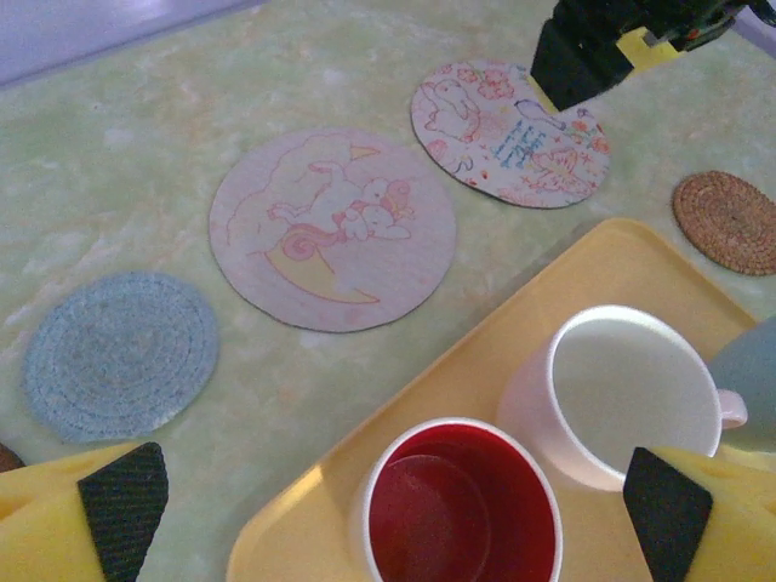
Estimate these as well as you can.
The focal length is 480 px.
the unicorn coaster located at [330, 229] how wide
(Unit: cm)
17.8 centimetres
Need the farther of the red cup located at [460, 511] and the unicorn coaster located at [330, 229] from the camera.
the unicorn coaster
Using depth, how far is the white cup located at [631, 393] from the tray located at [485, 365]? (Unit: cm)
8.9 centimetres
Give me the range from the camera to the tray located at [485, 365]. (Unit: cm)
31.3 centimetres
